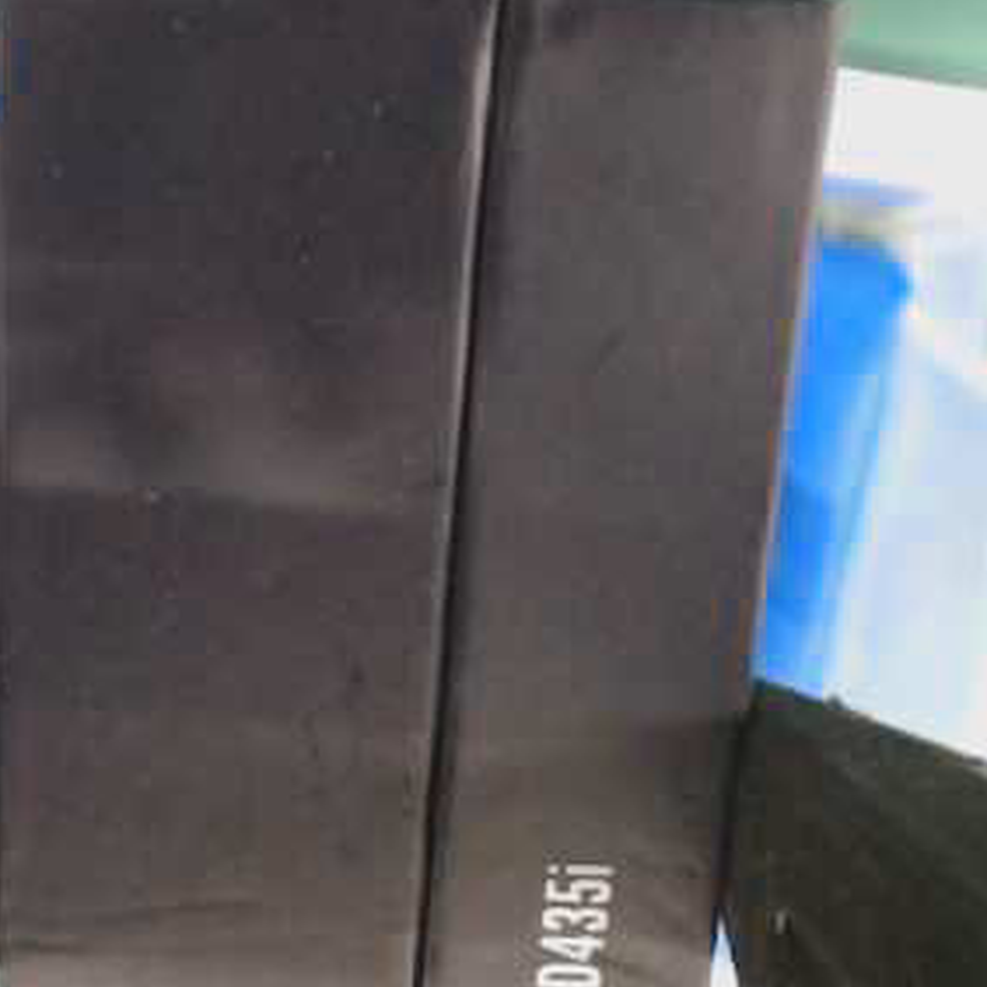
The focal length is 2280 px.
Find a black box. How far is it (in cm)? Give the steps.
Pixel: (666, 54)
Opposite edges: (448, 644), (745, 663)
Apparent size = √((745 - 448)² + (663 - 644)²) = 298 px
Actual size ≈ 1.8 cm
Distance from the camera = focal length · actual size / apparent size = 2280 · 1.8 / 298 = 13.8 cm
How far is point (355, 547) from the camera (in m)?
0.135
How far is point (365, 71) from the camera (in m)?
0.126
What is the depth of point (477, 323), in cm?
13.1
